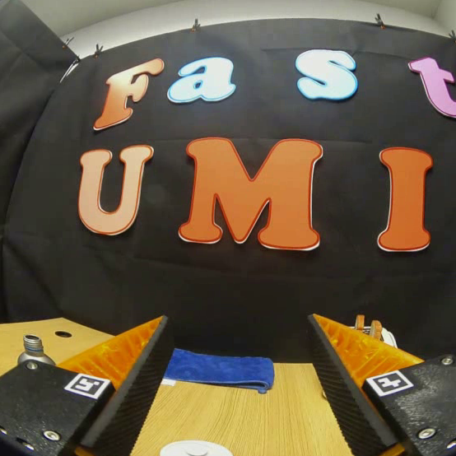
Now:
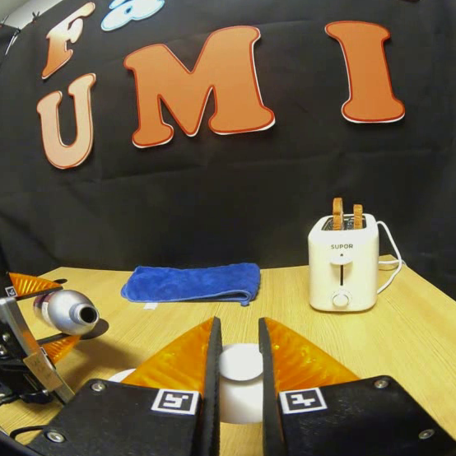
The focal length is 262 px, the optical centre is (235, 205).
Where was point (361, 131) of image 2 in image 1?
[390, 257]
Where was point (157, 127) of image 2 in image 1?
[207, 225]
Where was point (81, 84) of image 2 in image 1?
[135, 153]
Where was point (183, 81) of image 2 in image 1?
[242, 187]
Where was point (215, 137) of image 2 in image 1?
[260, 249]
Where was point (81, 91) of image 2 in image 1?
[135, 162]
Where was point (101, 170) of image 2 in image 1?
[136, 248]
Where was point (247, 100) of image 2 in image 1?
[298, 220]
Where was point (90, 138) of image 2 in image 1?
[133, 214]
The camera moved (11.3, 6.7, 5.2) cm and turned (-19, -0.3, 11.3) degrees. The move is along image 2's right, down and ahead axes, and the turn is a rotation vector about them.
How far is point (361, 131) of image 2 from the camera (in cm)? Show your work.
Same point in image 1: (390, 257)
Lens distortion: too large to triangulate
Depth by eye: about 51.7 cm
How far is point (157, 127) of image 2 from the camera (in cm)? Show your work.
Same point in image 1: (207, 225)
Lens distortion: too large to triangulate
Depth by eye: about 61.3 cm
